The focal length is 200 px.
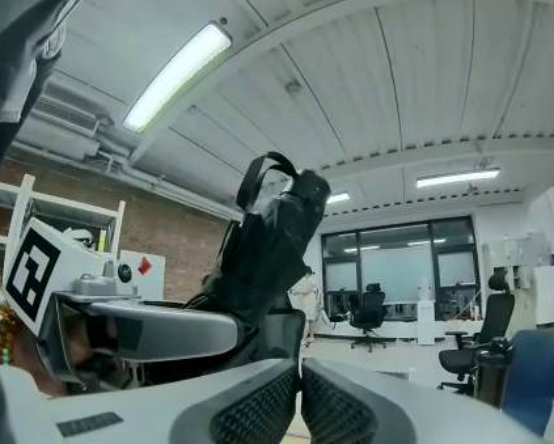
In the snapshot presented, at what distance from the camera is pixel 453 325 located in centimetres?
245.2

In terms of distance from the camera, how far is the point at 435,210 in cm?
345.3

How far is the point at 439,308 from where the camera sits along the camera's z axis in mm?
2969

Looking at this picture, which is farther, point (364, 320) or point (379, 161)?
point (364, 320)

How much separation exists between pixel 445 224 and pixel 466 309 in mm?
1876

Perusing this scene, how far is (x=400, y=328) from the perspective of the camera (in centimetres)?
306.4

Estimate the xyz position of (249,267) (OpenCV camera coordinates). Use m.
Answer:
(-0.019, 0.030, 0.128)

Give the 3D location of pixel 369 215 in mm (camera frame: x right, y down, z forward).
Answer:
(2109, -202, 4243)

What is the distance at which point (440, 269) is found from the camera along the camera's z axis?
321.6 centimetres

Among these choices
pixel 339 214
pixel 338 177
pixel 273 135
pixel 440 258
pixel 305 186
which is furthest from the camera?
pixel 339 214

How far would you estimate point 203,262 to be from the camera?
3421 millimetres

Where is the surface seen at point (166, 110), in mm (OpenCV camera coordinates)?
(-1067, -1104, 1762)

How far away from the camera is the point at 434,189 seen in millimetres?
3135

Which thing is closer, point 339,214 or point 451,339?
point 451,339

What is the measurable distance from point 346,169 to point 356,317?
8.695ft

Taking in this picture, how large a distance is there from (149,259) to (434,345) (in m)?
4.65

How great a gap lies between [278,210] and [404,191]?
4.12 metres

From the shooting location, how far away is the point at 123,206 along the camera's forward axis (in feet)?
6.29

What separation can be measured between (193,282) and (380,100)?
11.846 ft

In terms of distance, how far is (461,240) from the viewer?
10.316 ft

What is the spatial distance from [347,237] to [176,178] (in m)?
3.78

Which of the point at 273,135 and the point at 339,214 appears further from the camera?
the point at 339,214

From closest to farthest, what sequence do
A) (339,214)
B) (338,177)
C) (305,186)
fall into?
(305,186), (338,177), (339,214)
